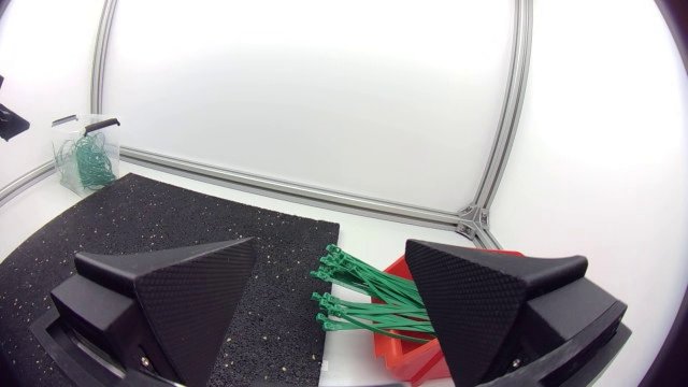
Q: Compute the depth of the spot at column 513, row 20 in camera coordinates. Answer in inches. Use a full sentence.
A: The estimated depth of the spot at column 513, row 20 from the camera is 16.1 inches.
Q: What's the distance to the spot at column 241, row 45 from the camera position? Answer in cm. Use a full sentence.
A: Along the camera's viewing axis, the spot at column 241, row 45 is 51.0 centimetres out.
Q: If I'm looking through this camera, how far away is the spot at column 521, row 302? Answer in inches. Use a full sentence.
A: Seen from the camera, the spot at column 521, row 302 lies at a depth of 1.4 inches.
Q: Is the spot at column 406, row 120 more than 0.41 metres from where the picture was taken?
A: Yes
